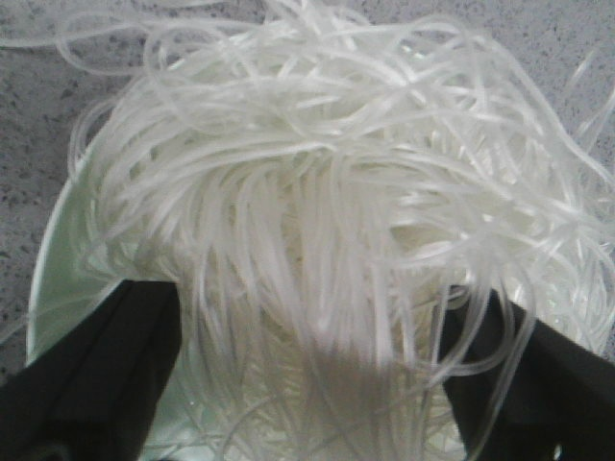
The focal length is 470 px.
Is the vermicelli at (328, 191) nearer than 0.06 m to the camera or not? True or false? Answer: False.
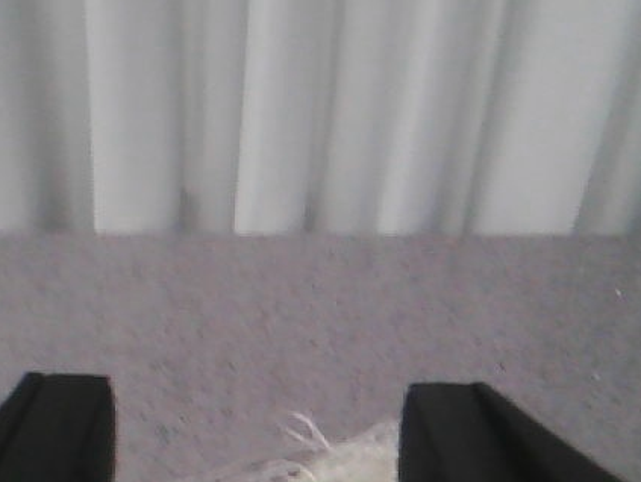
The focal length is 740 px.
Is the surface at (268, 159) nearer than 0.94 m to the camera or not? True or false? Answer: True.
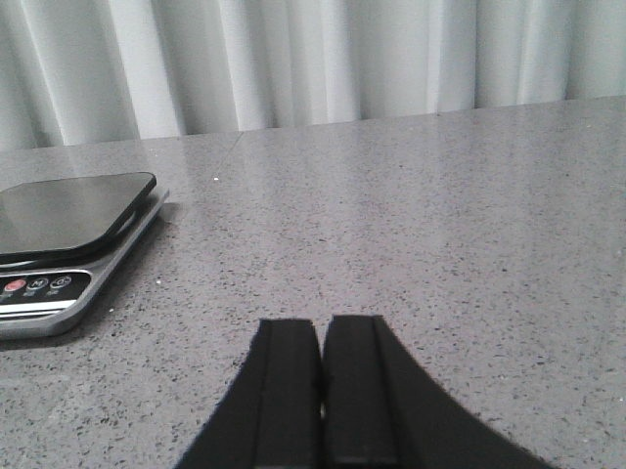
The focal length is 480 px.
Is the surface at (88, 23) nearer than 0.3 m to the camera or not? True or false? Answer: False.
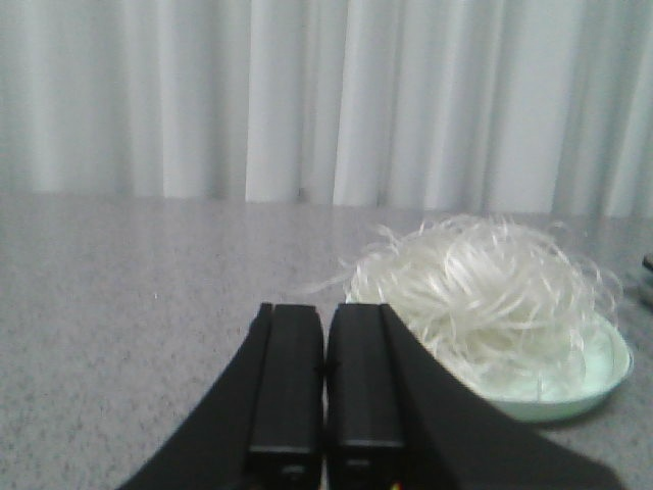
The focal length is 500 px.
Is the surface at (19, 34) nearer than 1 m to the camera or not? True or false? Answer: True.
